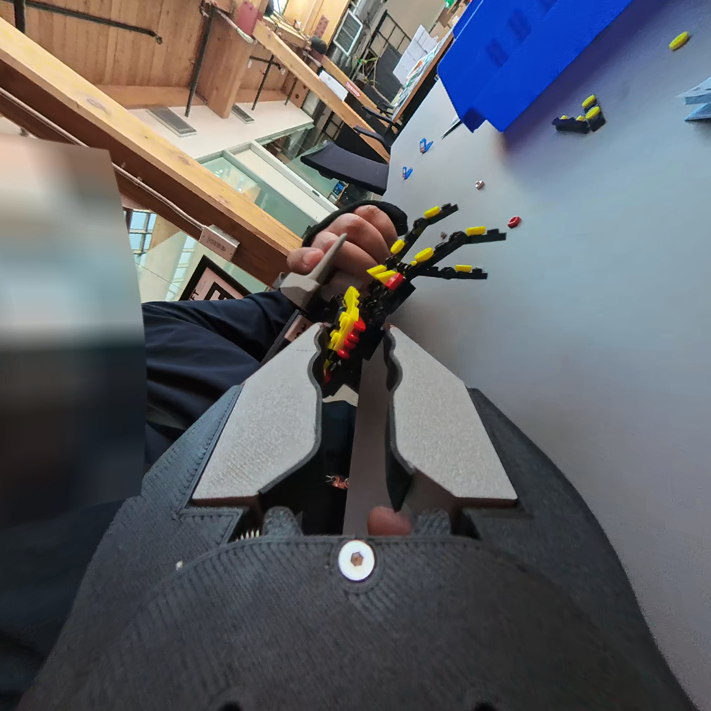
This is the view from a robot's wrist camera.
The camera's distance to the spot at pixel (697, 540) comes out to 80 millimetres.
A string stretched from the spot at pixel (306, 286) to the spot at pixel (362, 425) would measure 146 millimetres.
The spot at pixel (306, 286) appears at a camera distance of 165 millimetres.
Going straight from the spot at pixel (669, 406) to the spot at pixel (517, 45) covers 371 millimetres.
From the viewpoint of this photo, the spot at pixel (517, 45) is 287 millimetres away.
